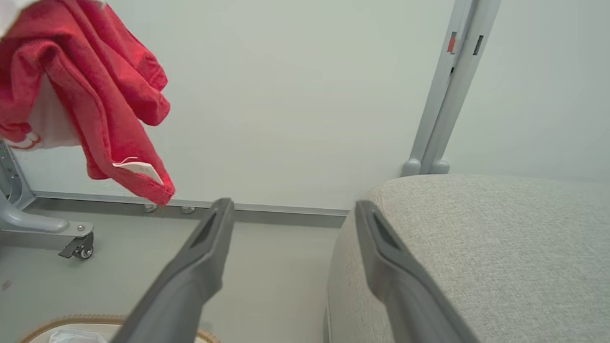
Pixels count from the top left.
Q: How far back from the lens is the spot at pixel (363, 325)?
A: 30.4 cm.
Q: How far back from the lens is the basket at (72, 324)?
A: 39.3 cm.
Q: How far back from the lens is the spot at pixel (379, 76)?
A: 62.6 cm.
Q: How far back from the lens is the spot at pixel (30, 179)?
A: 71.5 cm.
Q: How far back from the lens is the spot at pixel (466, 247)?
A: 30.5 cm.
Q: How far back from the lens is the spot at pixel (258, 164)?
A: 71.6 cm.
